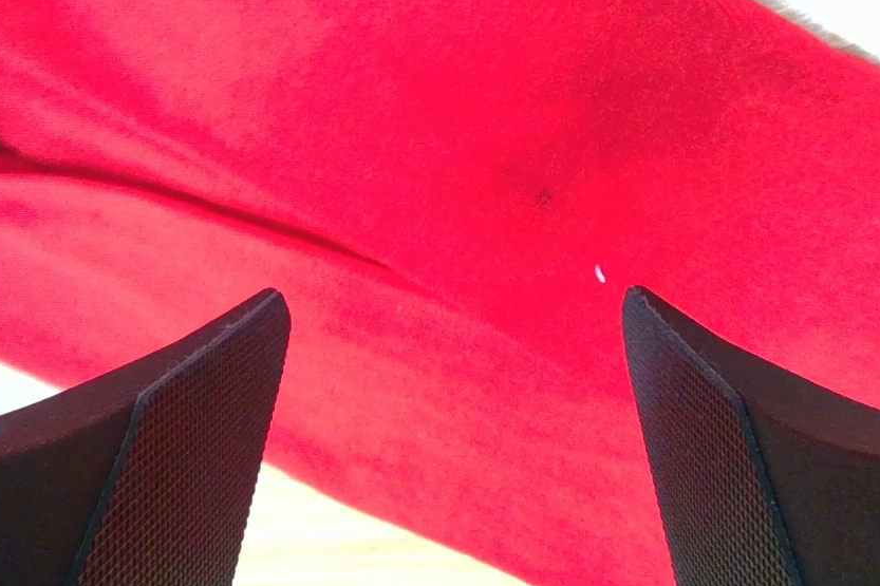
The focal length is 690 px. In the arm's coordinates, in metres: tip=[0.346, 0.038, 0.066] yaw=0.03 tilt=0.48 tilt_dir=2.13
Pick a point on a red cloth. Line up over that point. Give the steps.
Red cloth: pixel (351, 86)
Going straight down, the gripper lands at: (508, 203)
Offset right in the picture: about -0.045 m
Offset up in the picture: about 0.031 m
Picture right, in the arm's axes = (cos(yaw), sin(yaw)) = (cos(0.03), sin(0.03)) = (1.000, 0.030)
Picture up, in the arm's axes = (-sin(yaw), cos(yaw)) = (-0.030, 1.000)
Move = offset right * picture right + offset up * picture up = -0.045 * (1.000, 0.030) + 0.031 * (-0.030, 1.000) = (-0.046, 0.030) m
New position = tip + move = (0.346, 0.038) + (-0.046, 0.030) = (0.300, 0.068) m
Length of the move = sqrt((-0.046)^2 + 0.030^2) = 0.055 m
Lined up already (within 0.02 m)? 0.055 >= 0.02, so no
